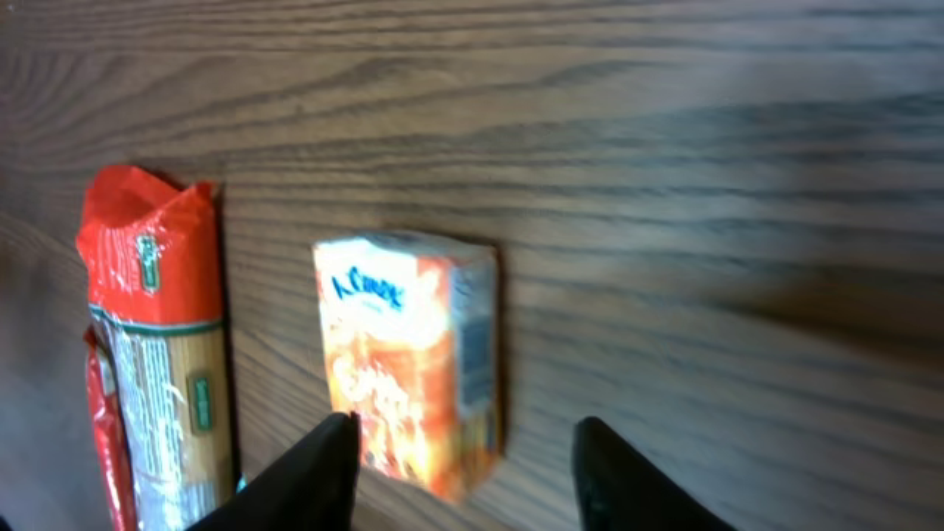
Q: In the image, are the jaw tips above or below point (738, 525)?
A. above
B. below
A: A
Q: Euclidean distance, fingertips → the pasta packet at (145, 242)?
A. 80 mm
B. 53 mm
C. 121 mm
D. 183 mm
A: D
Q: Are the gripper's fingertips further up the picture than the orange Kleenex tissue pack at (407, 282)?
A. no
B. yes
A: A
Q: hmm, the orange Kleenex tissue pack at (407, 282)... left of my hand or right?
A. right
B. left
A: B
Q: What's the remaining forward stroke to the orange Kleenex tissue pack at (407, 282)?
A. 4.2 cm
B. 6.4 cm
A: A
